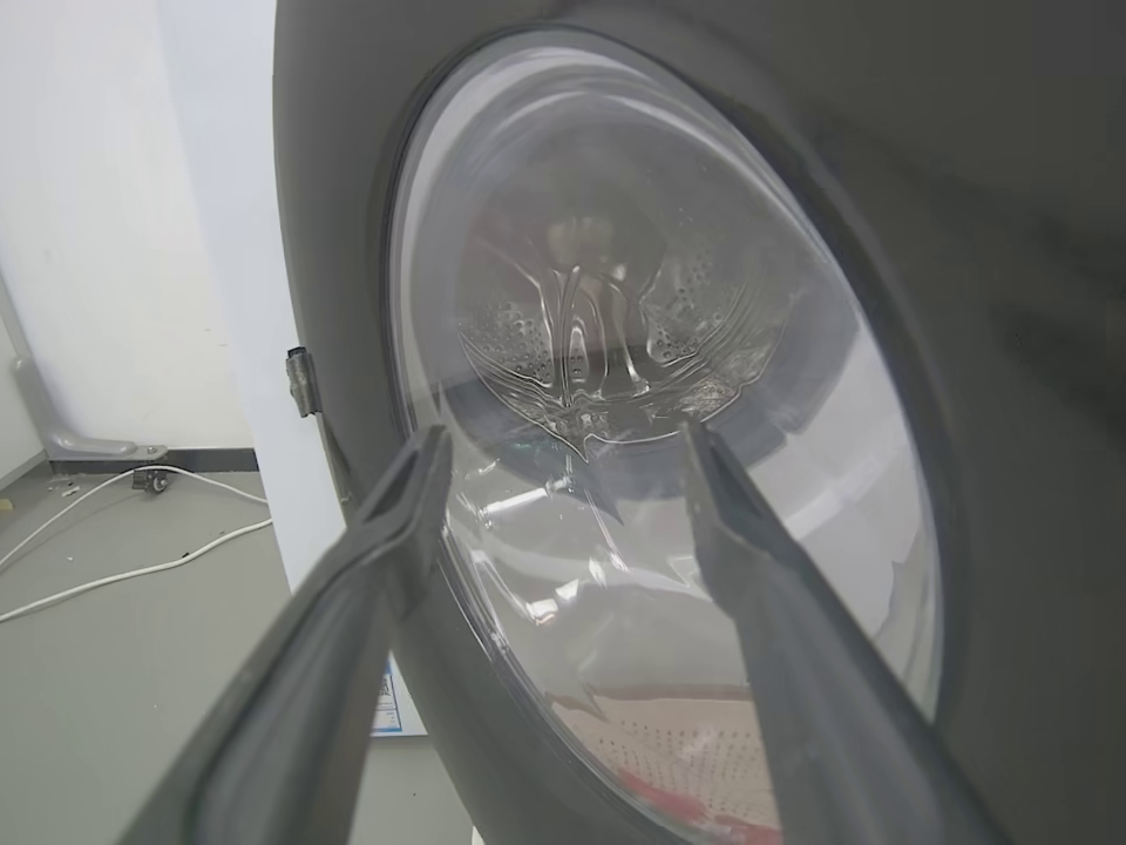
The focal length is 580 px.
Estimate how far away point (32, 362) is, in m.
1.002
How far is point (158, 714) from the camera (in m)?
0.659
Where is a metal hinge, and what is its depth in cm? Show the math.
Location: (302, 394)
Opposite edges: (295, 347), (308, 414)
Size in pixels = √((308 - 295)² + (414 - 347)²) = 68 px
Physical size ≈ 4.8 cm
Depth = focal length × physical size / size in pixels = 580 × 4.8 / 68 = 40.9 cm
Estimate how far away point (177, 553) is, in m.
0.919
